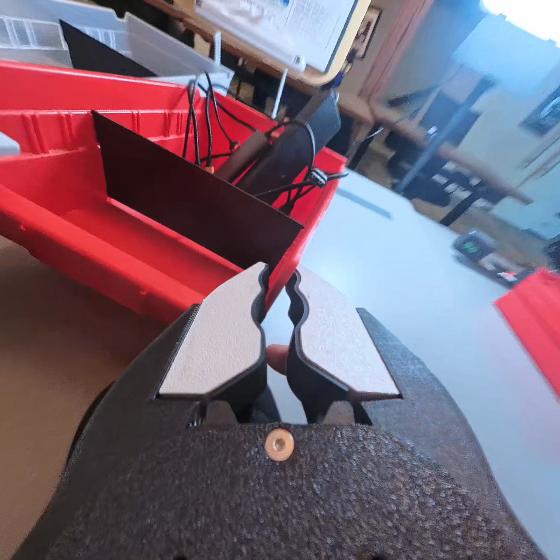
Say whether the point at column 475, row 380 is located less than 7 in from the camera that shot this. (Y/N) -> N
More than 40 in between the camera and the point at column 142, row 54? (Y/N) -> N
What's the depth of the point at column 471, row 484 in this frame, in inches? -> About 1.9 in
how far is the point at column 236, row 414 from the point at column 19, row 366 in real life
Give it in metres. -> About 0.145 m
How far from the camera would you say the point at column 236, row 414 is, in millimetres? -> About 163 mm
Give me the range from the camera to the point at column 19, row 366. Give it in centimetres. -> About 15.3 cm
